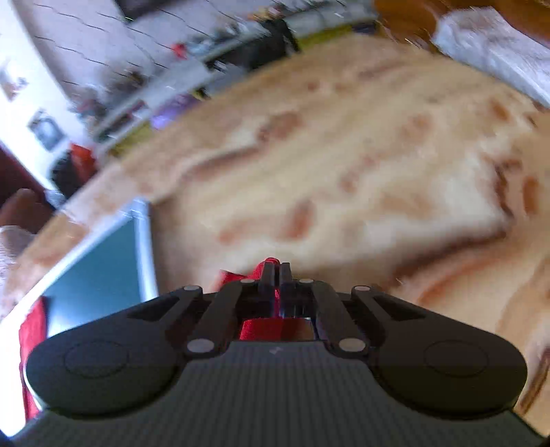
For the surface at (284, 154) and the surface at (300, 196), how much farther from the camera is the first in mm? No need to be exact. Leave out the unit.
50

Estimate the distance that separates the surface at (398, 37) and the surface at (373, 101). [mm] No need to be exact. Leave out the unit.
1090

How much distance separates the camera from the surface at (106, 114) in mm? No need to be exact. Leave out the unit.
1459

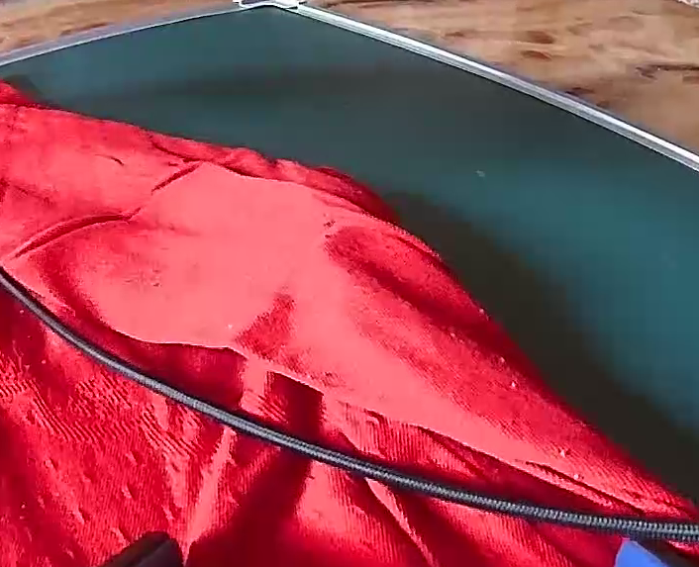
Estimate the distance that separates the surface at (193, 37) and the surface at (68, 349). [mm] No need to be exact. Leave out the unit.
396

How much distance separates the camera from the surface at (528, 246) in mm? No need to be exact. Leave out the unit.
291

